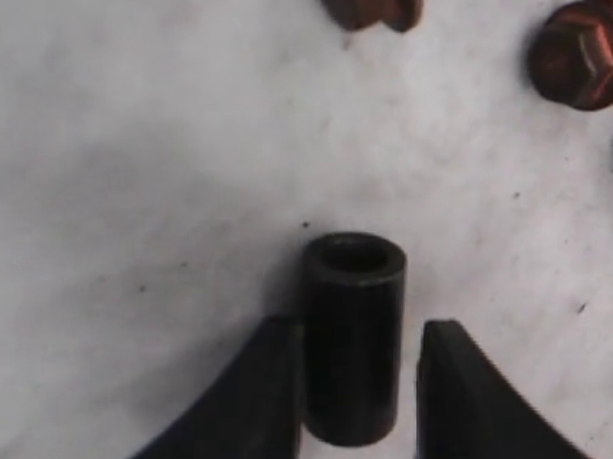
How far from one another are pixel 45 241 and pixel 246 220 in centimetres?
3.0

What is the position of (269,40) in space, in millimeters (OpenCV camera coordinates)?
(-6, -28, 103)

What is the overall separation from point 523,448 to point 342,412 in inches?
1.89

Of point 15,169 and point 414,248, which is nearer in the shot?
point 15,169

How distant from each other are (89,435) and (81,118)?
0.05 meters

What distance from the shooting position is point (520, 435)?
8.1cm

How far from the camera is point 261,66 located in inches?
4.11

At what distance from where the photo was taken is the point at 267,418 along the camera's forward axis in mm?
89

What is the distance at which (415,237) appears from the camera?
13.5cm

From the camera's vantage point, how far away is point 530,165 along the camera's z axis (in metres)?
0.14

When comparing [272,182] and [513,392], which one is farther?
[272,182]

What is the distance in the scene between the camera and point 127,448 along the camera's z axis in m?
0.12

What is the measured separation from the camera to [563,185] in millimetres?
151

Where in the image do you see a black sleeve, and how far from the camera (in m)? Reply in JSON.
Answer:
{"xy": [352, 299], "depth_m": 0.112}

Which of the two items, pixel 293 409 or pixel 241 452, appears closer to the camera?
pixel 241 452

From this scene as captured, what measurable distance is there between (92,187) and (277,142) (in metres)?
0.03

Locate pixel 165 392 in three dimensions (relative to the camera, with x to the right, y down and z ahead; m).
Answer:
(-0.023, 0.026, 0.120)

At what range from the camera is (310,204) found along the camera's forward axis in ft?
0.39
